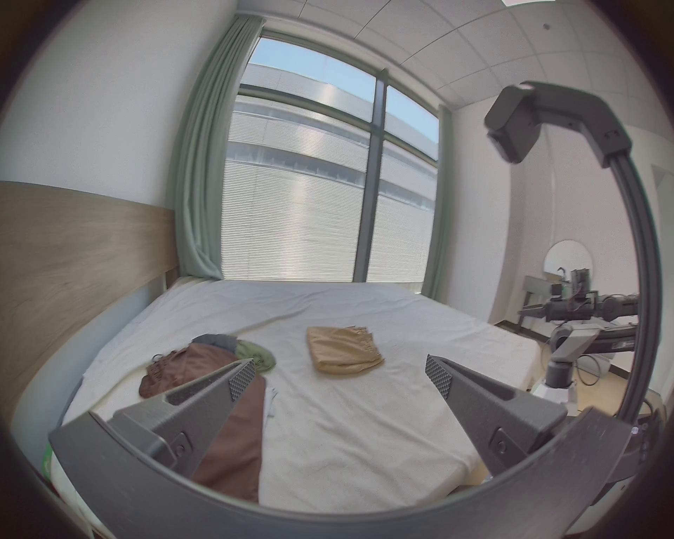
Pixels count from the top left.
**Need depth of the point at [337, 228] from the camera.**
171.1 cm or so.

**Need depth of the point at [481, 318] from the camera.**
167.3 cm or so.

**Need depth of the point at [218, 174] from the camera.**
102.7 cm or so.

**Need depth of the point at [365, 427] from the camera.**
33.2 cm or so.

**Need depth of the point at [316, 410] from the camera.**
37.0 cm or so.

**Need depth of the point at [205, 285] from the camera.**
101.4 cm or so.

